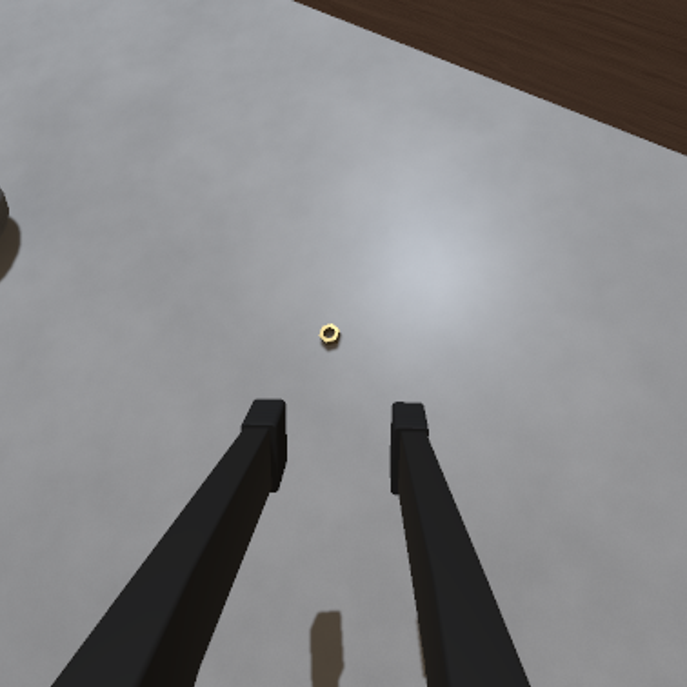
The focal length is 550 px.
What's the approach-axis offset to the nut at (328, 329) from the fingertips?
11.5 centimeters
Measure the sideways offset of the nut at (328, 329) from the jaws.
left 1.3 centimeters
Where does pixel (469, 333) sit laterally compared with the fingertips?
right 6.1 centimeters
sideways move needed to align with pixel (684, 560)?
right 14.2 centimeters
